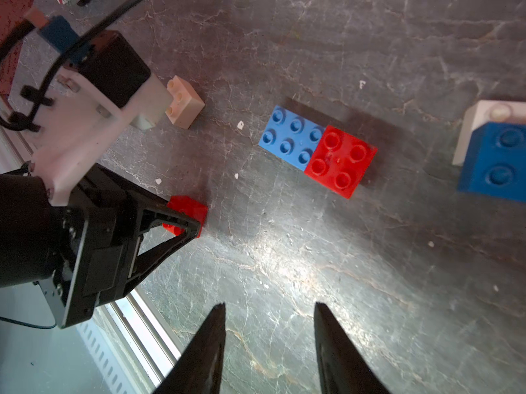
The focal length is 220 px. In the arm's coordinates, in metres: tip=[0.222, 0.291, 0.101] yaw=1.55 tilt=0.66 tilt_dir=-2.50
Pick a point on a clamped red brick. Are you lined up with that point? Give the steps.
Clamped red brick: pixel (343, 155)
Where the gripper would land if lowered vertically: (316, 265)
Error right in the image ≈ 0.026 m
Error up in the image ≈ 0.074 m
Image right, in the arm's axes = (cos(yaw), sin(yaw)) = (cos(1.55), sin(1.55)) = (0.021, 1.000)
Image up, in the arm's axes = (-sin(yaw), cos(yaw)) = (-1.000, 0.021)
Move = error right * image right + error up * image up = 0.026 * (0.021, 1.000) + 0.074 * (-1.000, 0.021) = (-0.073, 0.028) m
New position = tip + move = (0.222, 0.291) + (-0.073, 0.028) = (0.149, 0.319) m
Length of the move = sqrt((-0.073)^2 + 0.028^2) = 0.078 m
Lined up (within 0.02 m)? 0.078 >= 0.02, so no
